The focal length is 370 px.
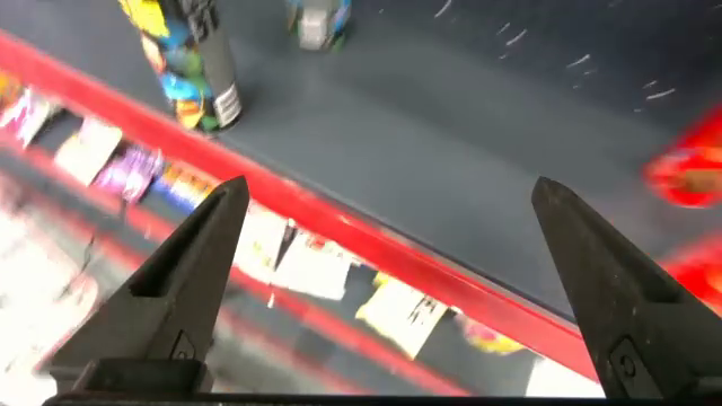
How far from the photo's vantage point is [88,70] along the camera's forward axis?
1.330 feet

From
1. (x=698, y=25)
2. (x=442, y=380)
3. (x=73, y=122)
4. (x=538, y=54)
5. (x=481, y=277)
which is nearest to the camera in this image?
(x=481, y=277)

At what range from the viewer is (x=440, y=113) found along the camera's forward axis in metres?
0.428

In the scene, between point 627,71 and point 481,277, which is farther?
point 627,71

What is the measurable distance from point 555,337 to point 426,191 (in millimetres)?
171

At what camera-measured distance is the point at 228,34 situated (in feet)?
1.521

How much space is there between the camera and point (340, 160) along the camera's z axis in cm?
37.0

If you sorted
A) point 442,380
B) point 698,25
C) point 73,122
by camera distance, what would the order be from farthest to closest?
1. point 73,122
2. point 442,380
3. point 698,25

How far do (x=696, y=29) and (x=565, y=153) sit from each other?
172mm

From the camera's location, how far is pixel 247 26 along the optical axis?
1.573 ft

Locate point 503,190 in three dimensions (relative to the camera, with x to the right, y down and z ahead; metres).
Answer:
(0.146, -0.013, 0.376)

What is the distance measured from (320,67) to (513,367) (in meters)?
0.656

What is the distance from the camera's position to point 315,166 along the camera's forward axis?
0.362 metres

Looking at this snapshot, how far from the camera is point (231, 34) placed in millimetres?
463

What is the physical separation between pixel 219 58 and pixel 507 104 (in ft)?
1.082

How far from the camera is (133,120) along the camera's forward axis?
390 millimetres

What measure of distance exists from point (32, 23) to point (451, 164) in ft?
1.705

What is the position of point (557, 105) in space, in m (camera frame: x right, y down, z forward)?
(0.247, -0.122, 0.462)

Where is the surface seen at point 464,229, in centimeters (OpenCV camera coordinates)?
(9.7, 2.5, 34.4)

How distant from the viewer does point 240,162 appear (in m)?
0.358

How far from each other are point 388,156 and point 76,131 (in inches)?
34.03

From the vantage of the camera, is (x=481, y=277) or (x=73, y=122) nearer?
(x=481, y=277)

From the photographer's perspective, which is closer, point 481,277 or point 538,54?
point 481,277
